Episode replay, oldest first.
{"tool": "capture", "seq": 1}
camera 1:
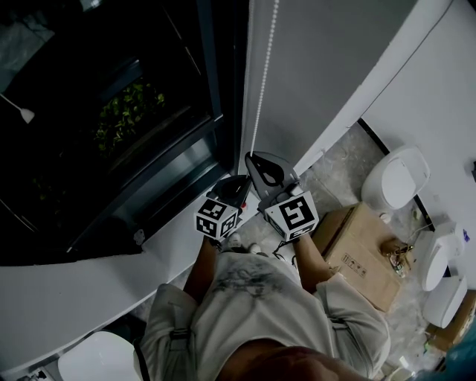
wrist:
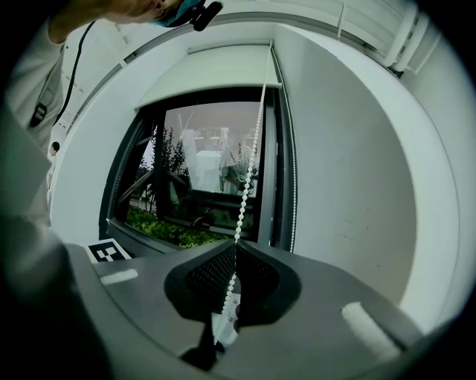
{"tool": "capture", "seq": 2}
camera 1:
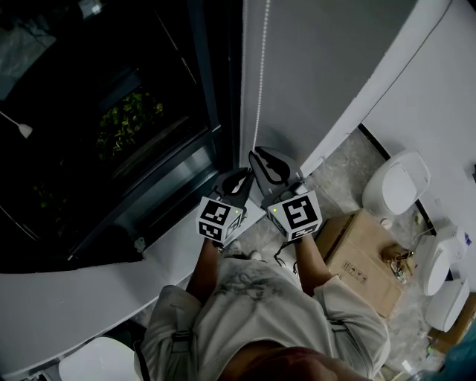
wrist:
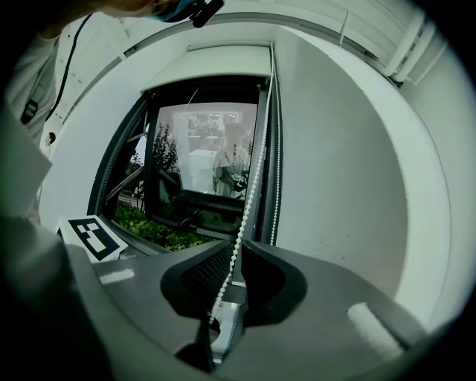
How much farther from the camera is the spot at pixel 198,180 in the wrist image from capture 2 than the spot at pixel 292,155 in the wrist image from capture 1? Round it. 0.32 metres.
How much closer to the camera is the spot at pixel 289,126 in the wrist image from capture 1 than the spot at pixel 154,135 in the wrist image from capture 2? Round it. 0.25 metres.
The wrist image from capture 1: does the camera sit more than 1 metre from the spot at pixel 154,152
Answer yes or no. No.
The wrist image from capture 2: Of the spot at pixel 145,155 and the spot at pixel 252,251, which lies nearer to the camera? The spot at pixel 252,251.
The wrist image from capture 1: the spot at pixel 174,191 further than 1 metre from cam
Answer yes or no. No.
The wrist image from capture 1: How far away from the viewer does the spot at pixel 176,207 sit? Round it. 0.67 metres.
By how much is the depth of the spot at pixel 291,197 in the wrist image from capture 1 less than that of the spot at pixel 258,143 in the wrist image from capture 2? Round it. 0.08 metres.
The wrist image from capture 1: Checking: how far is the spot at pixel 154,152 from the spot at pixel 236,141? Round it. 0.51 metres.
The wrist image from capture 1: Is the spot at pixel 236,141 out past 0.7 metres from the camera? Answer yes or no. No.
